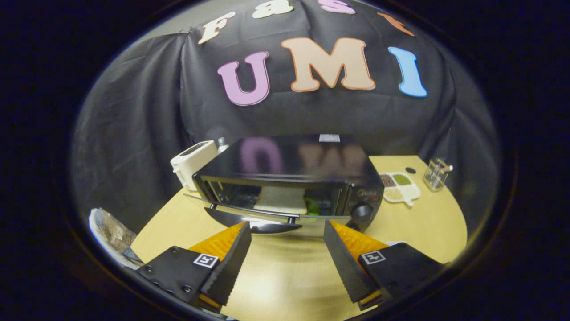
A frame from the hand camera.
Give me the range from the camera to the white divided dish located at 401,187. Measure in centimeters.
36.3 centimeters
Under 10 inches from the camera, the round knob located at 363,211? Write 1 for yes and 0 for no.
1
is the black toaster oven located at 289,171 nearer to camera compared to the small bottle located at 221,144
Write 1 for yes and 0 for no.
1
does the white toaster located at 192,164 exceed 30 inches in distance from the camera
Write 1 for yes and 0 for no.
0
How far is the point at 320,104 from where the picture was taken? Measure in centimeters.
56.5 centimeters
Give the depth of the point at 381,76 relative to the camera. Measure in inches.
15.8 inches
